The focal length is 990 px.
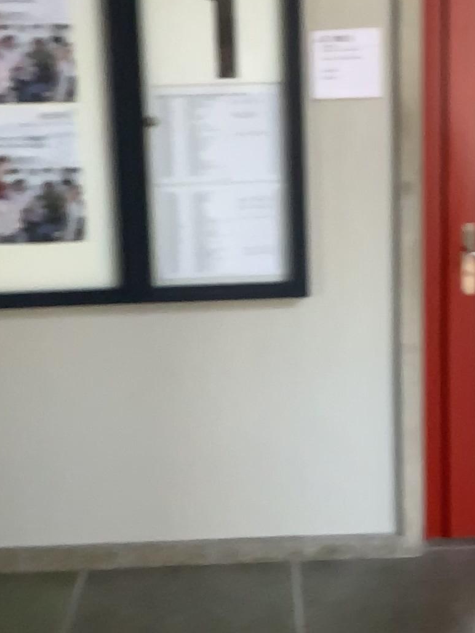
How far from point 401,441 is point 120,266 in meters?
1.08

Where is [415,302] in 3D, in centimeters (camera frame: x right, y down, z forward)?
(57, -4, 319)

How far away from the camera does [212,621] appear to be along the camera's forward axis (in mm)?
3011

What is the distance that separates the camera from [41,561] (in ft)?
11.0

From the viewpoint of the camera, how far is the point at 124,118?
3015mm

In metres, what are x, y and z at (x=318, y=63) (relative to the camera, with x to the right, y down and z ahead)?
(0.24, -0.76, 2.94)

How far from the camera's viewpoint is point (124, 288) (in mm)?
3150

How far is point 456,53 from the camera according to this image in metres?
3.01

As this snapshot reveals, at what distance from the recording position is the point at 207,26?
2933 millimetres

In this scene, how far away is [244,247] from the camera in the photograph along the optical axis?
3.13 m

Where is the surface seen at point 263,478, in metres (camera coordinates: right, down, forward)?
(0.09, 0.52, 3.32)

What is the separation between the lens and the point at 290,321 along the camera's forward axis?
3.17m

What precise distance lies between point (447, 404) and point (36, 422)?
1335 millimetres

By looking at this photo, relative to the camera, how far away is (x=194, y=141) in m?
3.02

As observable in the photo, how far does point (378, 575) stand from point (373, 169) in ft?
4.20
